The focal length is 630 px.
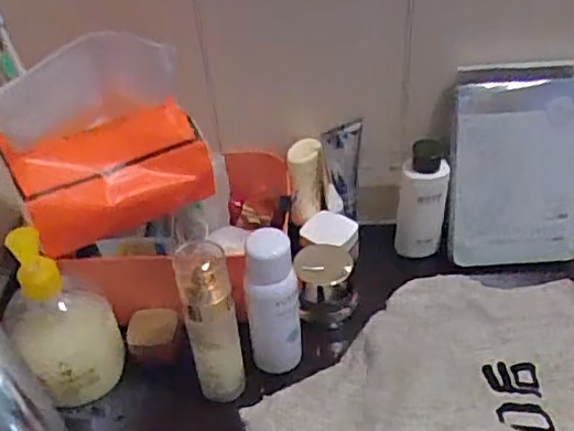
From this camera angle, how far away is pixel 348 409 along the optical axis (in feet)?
1.630

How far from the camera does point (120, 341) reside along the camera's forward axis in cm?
55.4

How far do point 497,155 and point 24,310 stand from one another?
45.3cm

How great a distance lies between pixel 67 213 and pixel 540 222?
17.86 inches

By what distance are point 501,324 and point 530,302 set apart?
49 millimetres

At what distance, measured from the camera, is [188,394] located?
1.839 ft

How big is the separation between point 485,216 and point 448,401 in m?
0.209

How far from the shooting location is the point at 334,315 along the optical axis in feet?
2.001

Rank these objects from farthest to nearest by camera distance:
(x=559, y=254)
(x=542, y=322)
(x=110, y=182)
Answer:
(x=559, y=254) > (x=542, y=322) > (x=110, y=182)

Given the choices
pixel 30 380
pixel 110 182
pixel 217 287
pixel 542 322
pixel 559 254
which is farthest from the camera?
pixel 559 254

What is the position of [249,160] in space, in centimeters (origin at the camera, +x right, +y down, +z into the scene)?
(-4.0, -5.8, 67.0)

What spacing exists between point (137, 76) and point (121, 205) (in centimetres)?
10.4

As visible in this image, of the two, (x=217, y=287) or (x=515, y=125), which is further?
(x=515, y=125)

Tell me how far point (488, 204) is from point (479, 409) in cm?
21.6

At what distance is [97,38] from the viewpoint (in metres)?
0.484

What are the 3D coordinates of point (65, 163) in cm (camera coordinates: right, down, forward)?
(-17.5, -4.1, 50.0)

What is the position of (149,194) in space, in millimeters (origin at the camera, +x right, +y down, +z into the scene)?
(-115, -17, 527)

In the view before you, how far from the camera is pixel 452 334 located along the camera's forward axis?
569 mm

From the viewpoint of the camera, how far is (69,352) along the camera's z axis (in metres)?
0.529

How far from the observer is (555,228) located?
2.101ft

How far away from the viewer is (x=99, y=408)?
542mm

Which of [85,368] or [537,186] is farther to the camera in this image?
[537,186]
